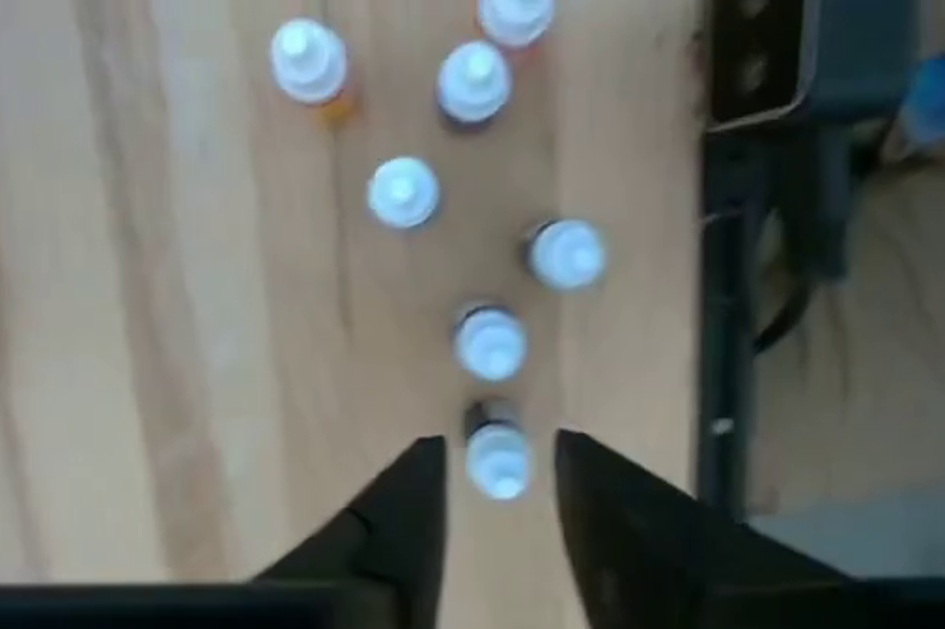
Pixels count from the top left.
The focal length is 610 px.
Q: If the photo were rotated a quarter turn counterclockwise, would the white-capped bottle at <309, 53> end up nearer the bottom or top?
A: bottom
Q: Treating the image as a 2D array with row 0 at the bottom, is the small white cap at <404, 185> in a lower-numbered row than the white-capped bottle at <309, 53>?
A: yes
